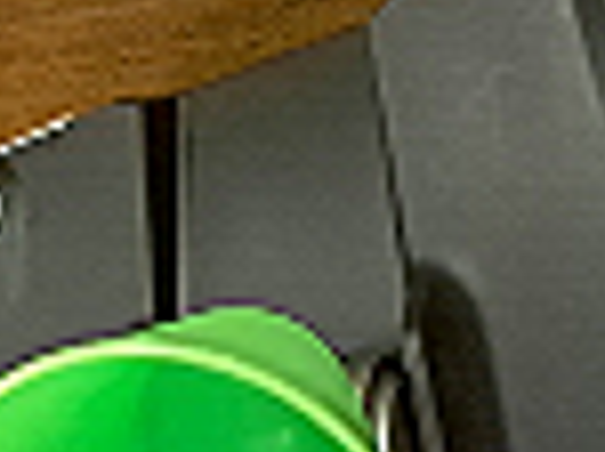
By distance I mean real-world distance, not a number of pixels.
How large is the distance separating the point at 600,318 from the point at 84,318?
1.196ft

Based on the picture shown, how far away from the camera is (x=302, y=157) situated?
54.1 centimetres

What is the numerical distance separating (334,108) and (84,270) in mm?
230

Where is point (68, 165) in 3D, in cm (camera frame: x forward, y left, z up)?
(59.6, 19.3, 5.0)

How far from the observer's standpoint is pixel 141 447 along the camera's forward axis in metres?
0.171

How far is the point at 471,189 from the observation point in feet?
1.411

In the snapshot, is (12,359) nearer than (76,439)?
No

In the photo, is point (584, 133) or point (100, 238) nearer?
point (584, 133)

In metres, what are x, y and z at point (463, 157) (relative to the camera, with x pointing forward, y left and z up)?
(0.437, -0.095, 0.041)

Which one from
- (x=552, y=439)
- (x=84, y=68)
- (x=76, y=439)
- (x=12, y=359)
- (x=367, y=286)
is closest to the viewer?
(x=76, y=439)

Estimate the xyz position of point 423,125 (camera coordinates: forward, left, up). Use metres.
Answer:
(0.451, -0.074, 0.062)

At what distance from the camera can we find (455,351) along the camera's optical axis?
411mm

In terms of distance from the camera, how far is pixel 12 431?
0.132m

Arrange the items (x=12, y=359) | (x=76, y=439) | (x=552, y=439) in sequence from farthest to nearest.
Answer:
(x=12, y=359)
(x=552, y=439)
(x=76, y=439)

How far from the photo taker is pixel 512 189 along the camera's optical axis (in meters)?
0.422

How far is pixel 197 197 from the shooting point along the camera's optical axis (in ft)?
1.904

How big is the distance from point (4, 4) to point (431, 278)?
73.1 cm

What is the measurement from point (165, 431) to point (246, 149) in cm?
41.3

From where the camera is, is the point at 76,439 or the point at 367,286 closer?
the point at 76,439

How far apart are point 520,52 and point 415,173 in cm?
9.3

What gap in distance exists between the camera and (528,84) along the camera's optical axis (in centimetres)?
43.0

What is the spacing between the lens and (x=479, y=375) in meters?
0.403

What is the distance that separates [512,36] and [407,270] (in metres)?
0.153
